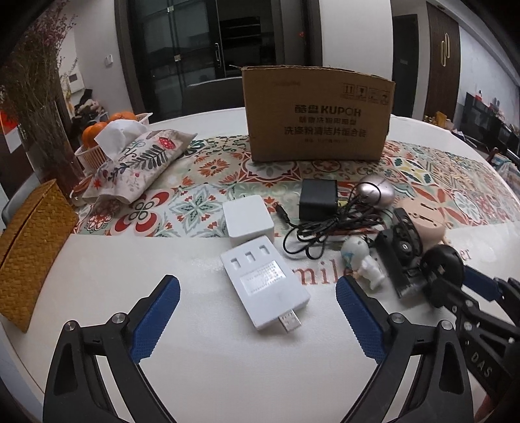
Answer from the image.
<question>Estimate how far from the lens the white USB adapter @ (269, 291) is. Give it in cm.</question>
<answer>around 14 centimeters</answer>
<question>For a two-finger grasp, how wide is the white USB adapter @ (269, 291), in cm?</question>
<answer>around 5 centimeters</answer>
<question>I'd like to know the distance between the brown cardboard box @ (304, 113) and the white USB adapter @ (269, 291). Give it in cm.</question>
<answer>around 23 centimeters</answer>
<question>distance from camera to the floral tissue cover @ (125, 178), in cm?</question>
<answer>around 23 centimeters</answer>
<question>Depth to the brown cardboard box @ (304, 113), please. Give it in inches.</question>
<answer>around 10 inches</answer>
